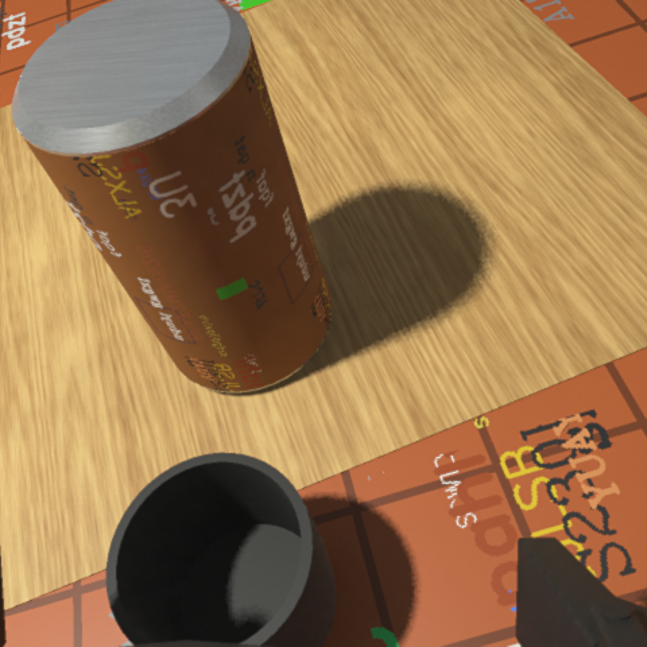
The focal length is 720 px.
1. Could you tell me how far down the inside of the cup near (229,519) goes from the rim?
Roughly 1.7 inches
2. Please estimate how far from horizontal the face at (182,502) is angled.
Roughly 89 deg
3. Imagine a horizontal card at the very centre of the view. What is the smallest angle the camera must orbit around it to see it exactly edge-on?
Roughly 53 deg
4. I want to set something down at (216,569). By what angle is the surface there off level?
Roughly 0 deg
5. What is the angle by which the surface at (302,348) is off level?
Roughly 90 deg
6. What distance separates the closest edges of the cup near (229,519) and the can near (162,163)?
Roughly 1.7 inches
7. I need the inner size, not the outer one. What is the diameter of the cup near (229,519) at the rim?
Roughly 1.9 inches
